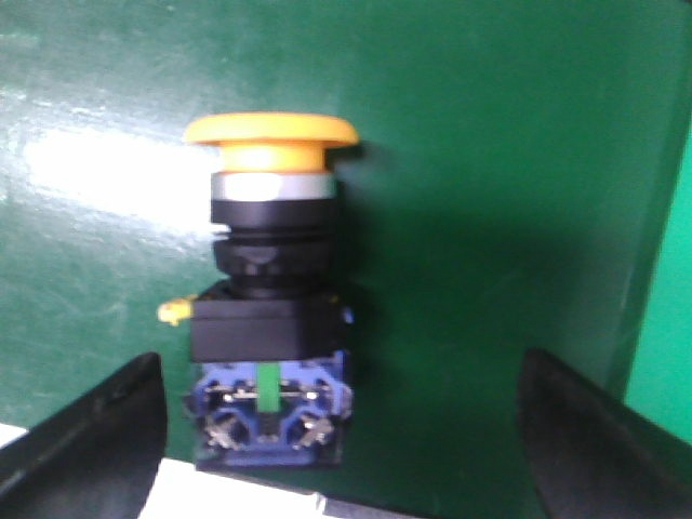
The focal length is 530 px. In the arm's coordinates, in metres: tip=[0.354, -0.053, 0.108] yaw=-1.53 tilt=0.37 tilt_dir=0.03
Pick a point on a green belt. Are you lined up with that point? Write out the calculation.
Green belt: at (487, 216)
Spot straight below the gripper: (356, 393)
Gap right in the picture: about 0.037 m
Gap up in the picture: about 0.040 m
Picture right, in the arm's axes = (cos(yaw), sin(yaw)) = (cos(-1.53), sin(-1.53)) = (0.041, -0.999)
Picture up, in the arm's axes = (-sin(yaw), cos(yaw)) = (0.999, 0.041)
Move = gap right * picture right + gap up * picture up = 0.037 * (0.041, -0.999) + 0.040 * (0.999, 0.041) = (0.041, -0.035) m
New position = tip + move = (0.354, -0.053) + (0.041, -0.035) = (0.395, -0.088) m
Distance to move = sqrt(0.041^2 + (-0.035)^2) = 0.054 m
Lined up (within 0.02 m)? 0.054 >= 0.02, so no
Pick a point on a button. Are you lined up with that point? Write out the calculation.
Button: at (268, 293)
Spot straight below the gripper: (356, 393)
Gap right in the picture: about -0.017 m
Gap up in the picture: about 0.023 m
Picture right, in the arm's axes = (cos(yaw), sin(yaw)) = (cos(-1.53), sin(-1.53)) = (0.041, -0.999)
Picture up, in the arm's axes = (-sin(yaw), cos(yaw)) = (0.999, 0.041)
Move = gap right * picture right + gap up * picture up = -0.017 * (0.041, -0.999) + 0.023 * (0.999, 0.041) = (0.022, 0.018) m
New position = tip + move = (0.354, -0.053) + (0.022, 0.018) = (0.376, -0.035) m
Distance to move = sqrt(0.022^2 + 0.018^2) = 0.028 m
Lined up (within 0.02 m)? 0.028 >= 0.02, so no
